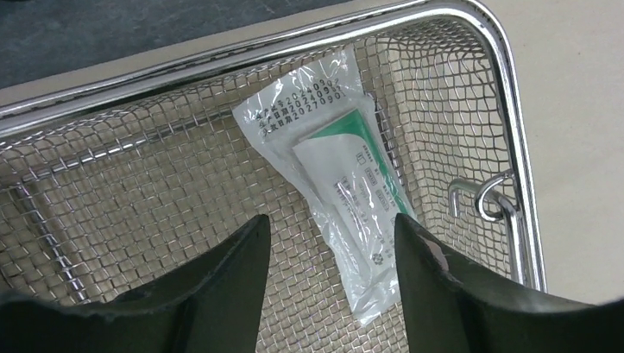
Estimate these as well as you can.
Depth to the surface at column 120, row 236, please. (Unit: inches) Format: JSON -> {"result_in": 6.3}
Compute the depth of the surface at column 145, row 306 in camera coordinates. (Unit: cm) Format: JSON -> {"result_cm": 6.5}
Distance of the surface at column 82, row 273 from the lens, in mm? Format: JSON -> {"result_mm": 158}
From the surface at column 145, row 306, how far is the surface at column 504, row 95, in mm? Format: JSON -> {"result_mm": 116}
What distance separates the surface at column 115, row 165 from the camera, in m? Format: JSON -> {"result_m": 0.154}
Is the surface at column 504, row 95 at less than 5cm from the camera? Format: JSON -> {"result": false}
